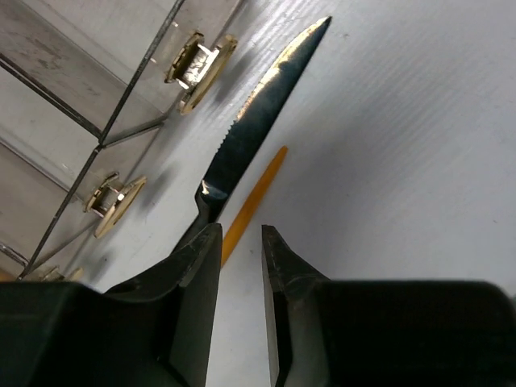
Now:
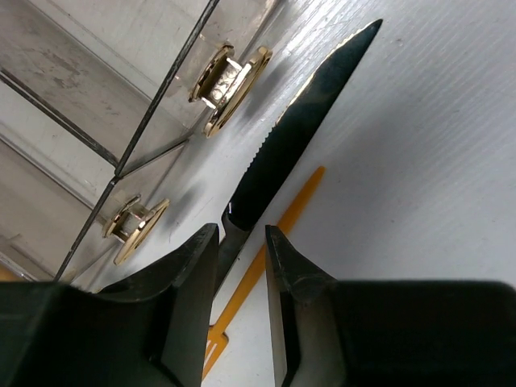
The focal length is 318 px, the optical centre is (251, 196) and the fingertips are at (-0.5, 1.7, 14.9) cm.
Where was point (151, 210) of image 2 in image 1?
[130, 184]
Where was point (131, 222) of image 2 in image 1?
[109, 197]
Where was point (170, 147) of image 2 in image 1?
[147, 126]
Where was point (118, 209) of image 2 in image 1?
[97, 183]
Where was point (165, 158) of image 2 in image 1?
[142, 138]
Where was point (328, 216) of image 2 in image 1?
[291, 192]
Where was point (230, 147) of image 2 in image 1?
[201, 131]
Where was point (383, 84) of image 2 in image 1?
[334, 72]
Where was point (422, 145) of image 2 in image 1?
[371, 129]
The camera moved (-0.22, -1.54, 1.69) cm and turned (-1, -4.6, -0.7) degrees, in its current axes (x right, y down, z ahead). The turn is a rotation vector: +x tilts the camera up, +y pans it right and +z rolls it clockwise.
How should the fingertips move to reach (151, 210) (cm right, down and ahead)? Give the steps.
In image 1: (130, 184)
Lens distortion: small
With the camera's turn undone = (130, 184) rotated by (1, 4.6, 0.7) degrees = (159, 178)
Disparity in y = 178 - 210 = -32 px
Pixels from centre = 178 - 196 = -18 px
Depth = (focal length · move down - pixels from centre · move ahead) / disparity = (318 · (-1.54) - (-18) · 1.69) / (-32) = (-489.72 - (-30.42)) / (-32) = -459.3 / (-32) = 14.4 cm
Right of the camera = (x - centre x) · depth / focal length = (151 - 251) · 14.4 / 318 = -4.5 cm
Down from the camera = (y - centre y) · depth / focal length = (210 - 196) · 14.4 / 318 = 0.6 cm
Offset = (right, down, depth) - fingertips = (-4.5, 0.6, 14.4) - (-0.5, 1.7, 14.9) = (-4.0, -1.1, -0.5) cm
Between the fingers? maybe
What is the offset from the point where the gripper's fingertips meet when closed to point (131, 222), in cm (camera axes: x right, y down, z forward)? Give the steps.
In image 1: (109, 197)
Lens distortion: small
With the camera's turn undone = (109, 197) rotated by (1, 4.6, 0.7) degrees = (139, 190)
Disparity in y = 190 - 222 = -32 px
Pixels from centre = 190 - 196 = -6 px
Depth = (focal length · move down - pixels from centre · move ahead) / disparity = (318 · (-1.54) - (-6) · 1.69) / (-32) = (-489.72 - (-10.14)) / (-32) = -479.58 / (-32) = 15.0 cm
Right of the camera = (x - centre x) · depth / focal length = (131 - 251) · 15.0 / 318 = -5.7 cm
Down from the camera = (y - centre y) · depth / focal length = (222 - 196) · 15.0 / 318 = 1.2 cm
Offset = (right, down, depth) - fingertips = (-5.7, 1.2, 15.0) - (-0.5, 1.7, 14.9) = (-5.2, -0.5, 0.1) cm
Between the fingers? no
